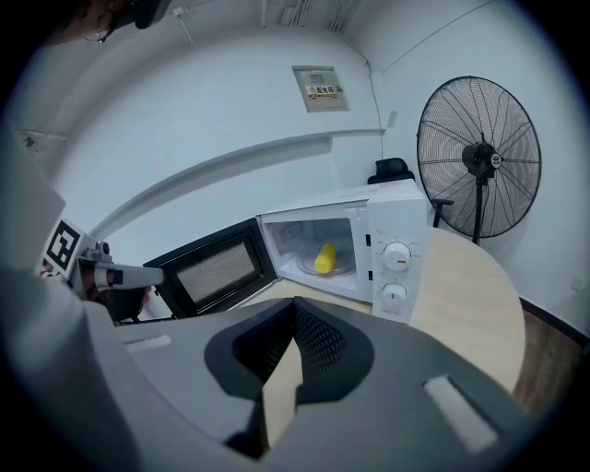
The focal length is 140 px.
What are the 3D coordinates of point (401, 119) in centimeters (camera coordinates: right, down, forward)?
(103.9, -110.8, 94.4)

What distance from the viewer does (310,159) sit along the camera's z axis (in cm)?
122.9

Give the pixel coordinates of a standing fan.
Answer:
(479, 158)

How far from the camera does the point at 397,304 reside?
0.19 meters

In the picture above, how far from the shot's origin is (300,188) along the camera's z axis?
1272mm

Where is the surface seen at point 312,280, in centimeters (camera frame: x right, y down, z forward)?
(4.8, 14.2, 39.2)

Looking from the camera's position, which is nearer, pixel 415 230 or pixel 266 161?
pixel 415 230

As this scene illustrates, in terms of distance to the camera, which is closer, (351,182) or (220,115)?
(220,115)

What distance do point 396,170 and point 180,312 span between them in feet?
5.78

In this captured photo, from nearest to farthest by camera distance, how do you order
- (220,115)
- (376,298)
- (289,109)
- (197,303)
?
(376,298)
(197,303)
(220,115)
(289,109)

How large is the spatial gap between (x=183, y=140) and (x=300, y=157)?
3.334 ft

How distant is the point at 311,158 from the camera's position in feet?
4.02

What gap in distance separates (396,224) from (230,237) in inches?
15.61

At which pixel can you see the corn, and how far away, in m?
[324, 259], 0.362 m

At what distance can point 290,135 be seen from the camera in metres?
1.00

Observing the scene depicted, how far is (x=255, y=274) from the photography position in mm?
458

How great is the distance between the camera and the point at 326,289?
363mm

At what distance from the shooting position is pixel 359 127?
1.10m

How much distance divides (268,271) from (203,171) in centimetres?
113.8
